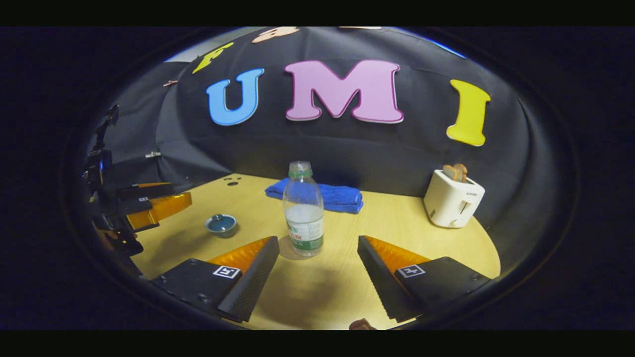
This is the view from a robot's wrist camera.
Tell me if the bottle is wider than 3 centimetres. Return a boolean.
True
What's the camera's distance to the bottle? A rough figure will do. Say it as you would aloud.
Twenty-two centimetres
